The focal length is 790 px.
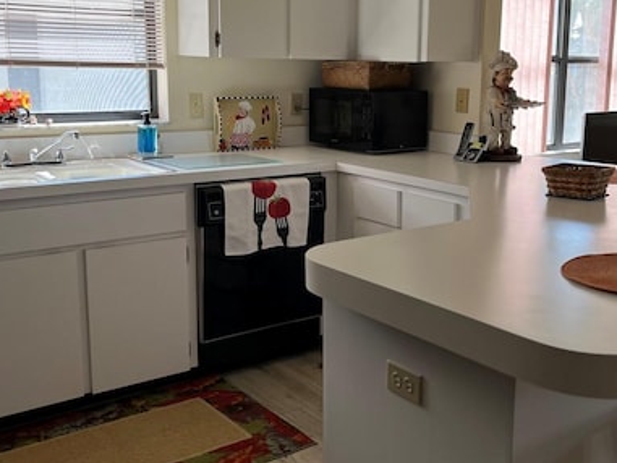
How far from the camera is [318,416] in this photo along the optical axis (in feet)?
10.1

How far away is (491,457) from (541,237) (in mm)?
664

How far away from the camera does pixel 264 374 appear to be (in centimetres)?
349

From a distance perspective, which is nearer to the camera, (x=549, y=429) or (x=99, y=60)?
(x=549, y=429)

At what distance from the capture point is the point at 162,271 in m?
3.21

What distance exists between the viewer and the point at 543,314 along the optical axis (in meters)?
1.37

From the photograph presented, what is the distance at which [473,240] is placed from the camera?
192 cm

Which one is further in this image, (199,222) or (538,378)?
(199,222)

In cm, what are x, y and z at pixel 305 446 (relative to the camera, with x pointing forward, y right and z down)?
(285, -1, 77)

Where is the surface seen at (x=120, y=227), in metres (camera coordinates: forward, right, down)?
(3.09, -0.72, -0.02)

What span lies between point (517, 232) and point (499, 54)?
1503 millimetres

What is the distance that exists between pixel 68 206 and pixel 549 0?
3.54 metres

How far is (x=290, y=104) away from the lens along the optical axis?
13.4 ft

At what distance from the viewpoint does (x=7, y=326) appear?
292cm

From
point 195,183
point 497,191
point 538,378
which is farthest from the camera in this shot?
point 195,183

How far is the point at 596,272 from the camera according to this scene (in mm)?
1607

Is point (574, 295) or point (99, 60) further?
point (99, 60)

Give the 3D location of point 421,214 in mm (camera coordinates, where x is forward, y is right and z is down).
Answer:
(3191, 464, -70)

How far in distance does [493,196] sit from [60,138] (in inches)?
75.0

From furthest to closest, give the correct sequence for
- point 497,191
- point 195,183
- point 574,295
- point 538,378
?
point 195,183, point 497,191, point 574,295, point 538,378

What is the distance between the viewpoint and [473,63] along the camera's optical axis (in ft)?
12.3

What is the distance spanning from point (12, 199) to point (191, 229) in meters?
0.71

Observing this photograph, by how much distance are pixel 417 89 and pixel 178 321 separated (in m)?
1.69
